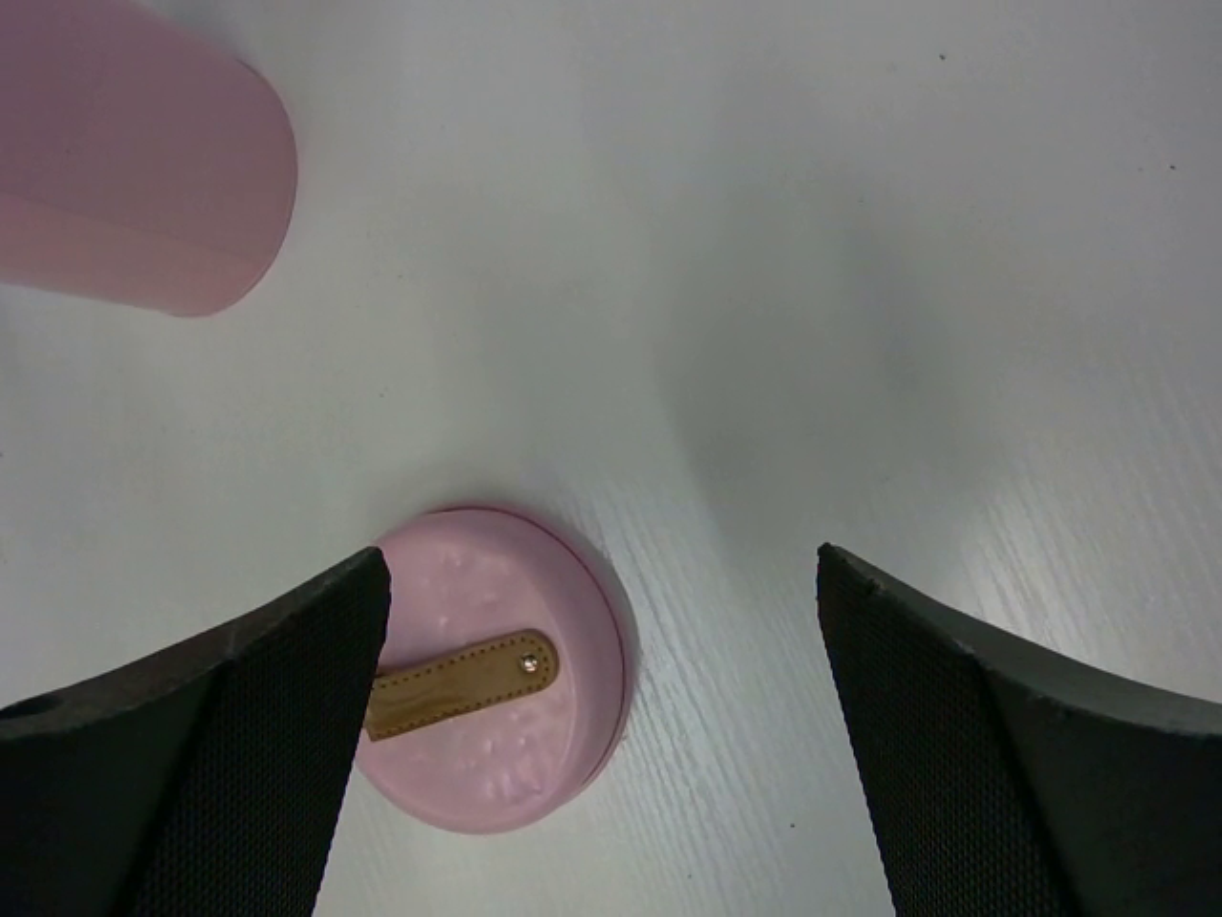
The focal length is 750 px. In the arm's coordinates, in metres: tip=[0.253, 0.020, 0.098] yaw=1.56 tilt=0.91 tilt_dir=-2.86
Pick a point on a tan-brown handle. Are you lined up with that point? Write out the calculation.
Tan-brown handle: at (510, 667)
Going straight down, the gripper lands at: (701, 525)
Gap right in the image ≈ -0.054 m
Gap up in the image ≈ -0.043 m
Image right, in the arm's axes = (cos(yaw), sin(yaw)) = (cos(1.56), sin(1.56)) = (0.011, 1.000)
Image up, in the arm's axes = (-sin(yaw), cos(yaw)) = (-1.000, 0.011)
Move = gap right × image right + gap up × image up = -0.054 × (0.011, 1.000) + (-0.043) × (-1.000, 0.011) = (0.042, -0.054) m
Target = tip + move = (0.253, 0.020) + (0.042, -0.054) = (0.295, -0.034) m
Distance to move = √(0.042² + (-0.054)²) = 0.068 m
Lined up (within 0.02 m)? 0.068 ≥ 0.02, so no
